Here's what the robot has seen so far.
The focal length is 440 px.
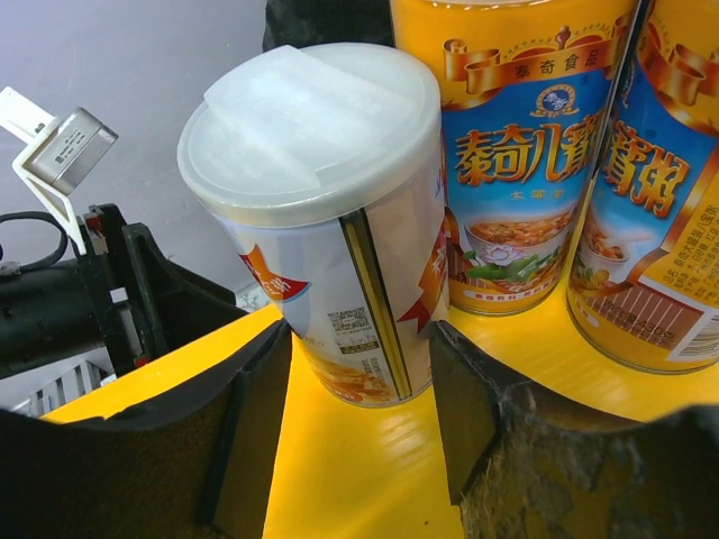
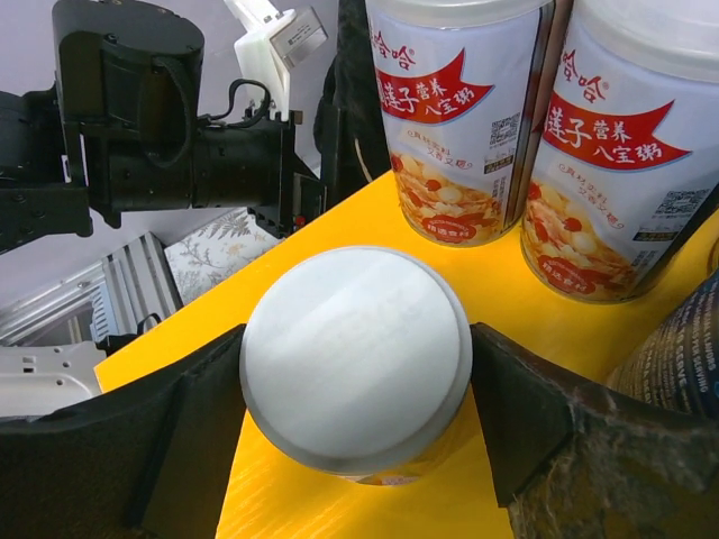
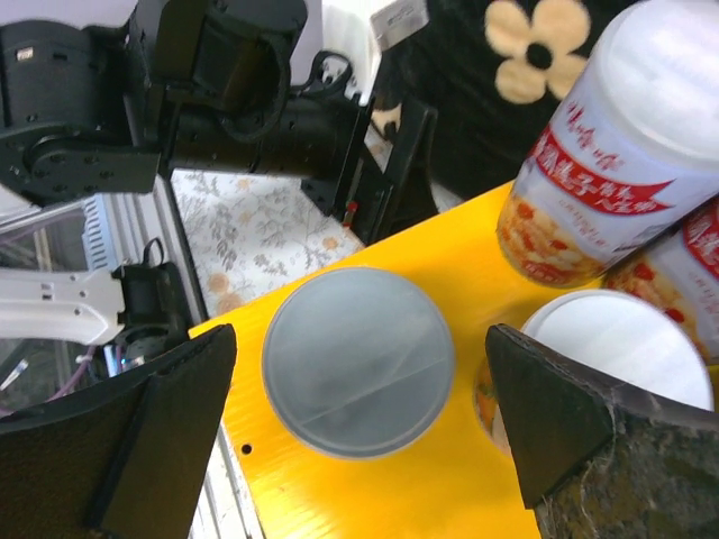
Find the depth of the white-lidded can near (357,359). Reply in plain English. Looks like 15.3 cm.
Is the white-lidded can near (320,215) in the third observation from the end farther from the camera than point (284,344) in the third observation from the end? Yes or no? no
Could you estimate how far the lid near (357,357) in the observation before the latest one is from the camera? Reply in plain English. Close to 12.0 cm.
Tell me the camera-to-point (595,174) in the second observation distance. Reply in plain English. Point (595,174) in the second observation sits about 13.6 cm away.
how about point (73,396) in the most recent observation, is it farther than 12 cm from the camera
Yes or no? no
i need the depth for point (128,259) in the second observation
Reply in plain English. 70.7 cm from the camera.
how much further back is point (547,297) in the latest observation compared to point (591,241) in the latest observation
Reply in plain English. It's 5.1 cm deeper.
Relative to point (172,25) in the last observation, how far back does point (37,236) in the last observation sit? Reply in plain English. My estimate is 45.6 cm.
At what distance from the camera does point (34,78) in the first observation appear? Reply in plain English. Point (34,78) in the first observation sits about 41.7 cm away.
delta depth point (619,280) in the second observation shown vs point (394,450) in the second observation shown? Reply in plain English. 6.0 cm farther.
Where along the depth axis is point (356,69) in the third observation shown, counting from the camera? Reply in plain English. About 27.9 cm from the camera.
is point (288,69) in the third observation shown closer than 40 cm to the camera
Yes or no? yes
